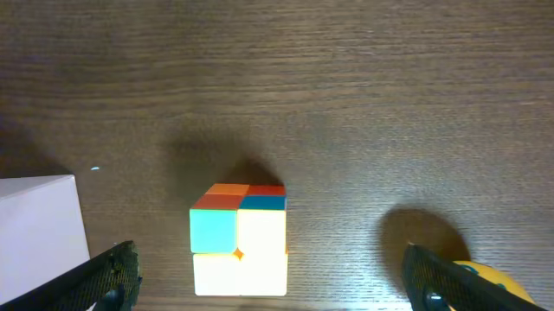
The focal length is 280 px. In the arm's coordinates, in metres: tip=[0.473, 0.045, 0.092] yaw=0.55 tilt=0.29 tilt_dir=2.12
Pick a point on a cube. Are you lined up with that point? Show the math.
Cube: at (241, 238)
Where the gripper would land: (274, 208)
Offset right in the picture: about -0.017 m
Offset up in the picture: about -0.015 m
Picture right, in the arm's axes = (cos(yaw), sin(yaw)) = (cos(0.55), sin(0.55)) = (0.853, 0.523)
Picture up, in the arm's axes = (-sin(yaw), cos(yaw)) = (-0.523, 0.853)
Move = offset right * picture right + offset up * picture up = -0.017 * (0.853, 0.523) + (-0.015) * (-0.523, 0.853) = (-0.007, -0.022) m
Target = tip + move = (0.473, 0.045) + (-0.007, -0.022) = (0.466, 0.023) m
Distance to move = sqrt((-0.007)^2 + (-0.022)^2) = 0.023 m
Lined up (within 0.02 m)? 0.023 >= 0.02, so no
